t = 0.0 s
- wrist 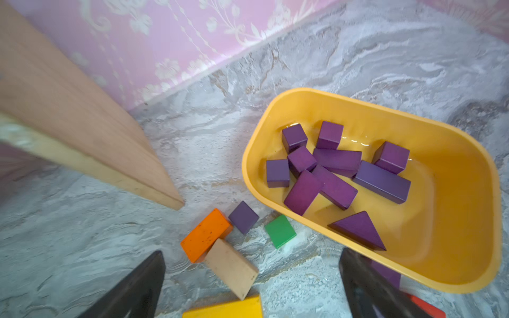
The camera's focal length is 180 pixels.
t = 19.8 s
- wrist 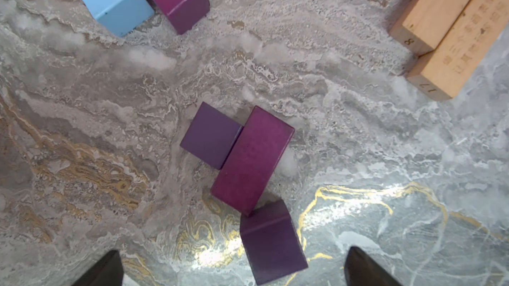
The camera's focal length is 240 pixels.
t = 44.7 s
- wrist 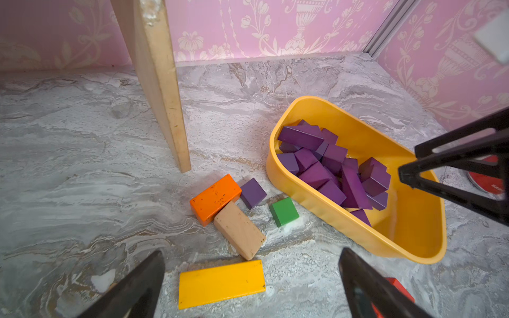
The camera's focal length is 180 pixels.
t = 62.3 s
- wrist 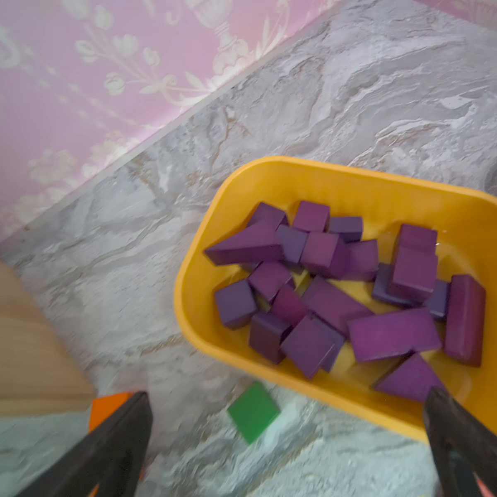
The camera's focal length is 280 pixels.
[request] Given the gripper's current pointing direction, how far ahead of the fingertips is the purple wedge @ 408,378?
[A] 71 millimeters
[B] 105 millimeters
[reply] A
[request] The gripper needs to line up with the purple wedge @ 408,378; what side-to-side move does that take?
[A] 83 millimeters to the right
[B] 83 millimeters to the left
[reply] A
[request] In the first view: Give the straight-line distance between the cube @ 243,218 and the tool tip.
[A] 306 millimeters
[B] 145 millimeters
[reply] B
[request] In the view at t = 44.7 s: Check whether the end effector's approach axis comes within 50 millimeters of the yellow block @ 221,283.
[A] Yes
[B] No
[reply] B
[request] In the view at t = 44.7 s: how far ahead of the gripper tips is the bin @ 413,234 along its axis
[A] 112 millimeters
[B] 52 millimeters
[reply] A
